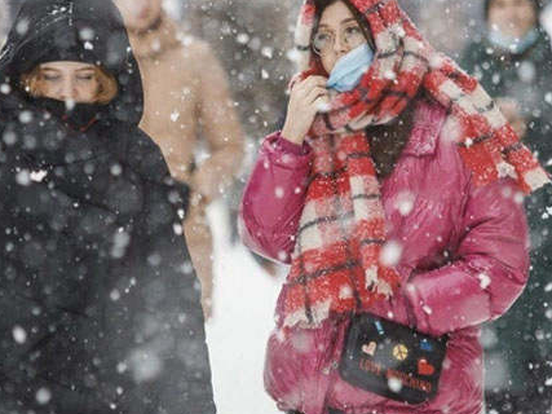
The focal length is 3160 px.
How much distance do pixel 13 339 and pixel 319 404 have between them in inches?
30.0

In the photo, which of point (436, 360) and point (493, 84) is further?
point (493, 84)

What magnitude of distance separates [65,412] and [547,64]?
4.66 meters

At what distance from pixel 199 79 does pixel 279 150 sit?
15.7 feet

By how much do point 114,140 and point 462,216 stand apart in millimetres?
1000

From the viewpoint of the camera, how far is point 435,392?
23.9 ft

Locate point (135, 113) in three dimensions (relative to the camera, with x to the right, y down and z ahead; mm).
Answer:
(-356, -237, 7983)

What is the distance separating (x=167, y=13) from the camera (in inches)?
481

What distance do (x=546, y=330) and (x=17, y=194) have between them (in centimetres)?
436

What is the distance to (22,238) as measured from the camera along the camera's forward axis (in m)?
7.64

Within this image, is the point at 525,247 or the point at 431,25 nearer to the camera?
the point at 525,247

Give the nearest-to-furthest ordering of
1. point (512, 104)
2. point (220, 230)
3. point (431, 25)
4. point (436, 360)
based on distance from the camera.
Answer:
1. point (436, 360)
2. point (512, 104)
3. point (220, 230)
4. point (431, 25)

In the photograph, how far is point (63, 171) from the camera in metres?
7.75

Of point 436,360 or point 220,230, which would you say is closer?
point 436,360

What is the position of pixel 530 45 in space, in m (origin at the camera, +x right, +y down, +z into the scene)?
(0.96, -0.60, 11.89)

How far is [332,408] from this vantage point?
24.4 ft

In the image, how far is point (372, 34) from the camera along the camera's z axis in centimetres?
740

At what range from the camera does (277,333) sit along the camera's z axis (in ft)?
25.1

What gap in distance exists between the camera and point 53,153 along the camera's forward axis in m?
7.74

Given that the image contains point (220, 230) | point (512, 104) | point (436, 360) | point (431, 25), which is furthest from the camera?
point (431, 25)

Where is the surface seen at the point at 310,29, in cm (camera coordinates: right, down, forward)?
(8, -43, 766)

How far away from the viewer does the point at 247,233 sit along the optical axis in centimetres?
766

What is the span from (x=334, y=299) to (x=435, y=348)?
10.2 inches
